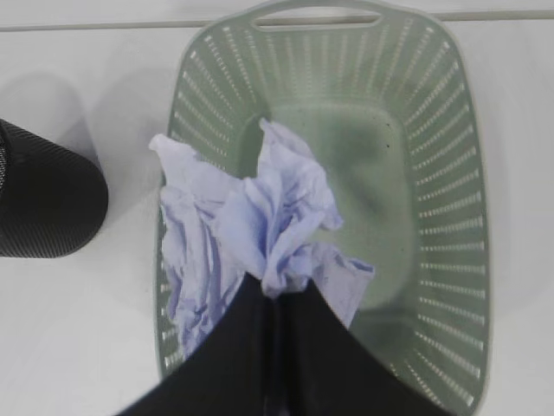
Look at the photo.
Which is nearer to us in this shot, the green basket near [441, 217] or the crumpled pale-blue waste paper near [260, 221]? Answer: crumpled pale-blue waste paper
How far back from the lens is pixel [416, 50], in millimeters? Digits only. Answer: 234
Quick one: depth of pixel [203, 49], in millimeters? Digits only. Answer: 235
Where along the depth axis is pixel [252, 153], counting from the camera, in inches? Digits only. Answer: 11.8
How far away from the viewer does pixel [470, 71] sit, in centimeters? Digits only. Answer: 29.4
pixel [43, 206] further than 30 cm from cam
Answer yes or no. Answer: no
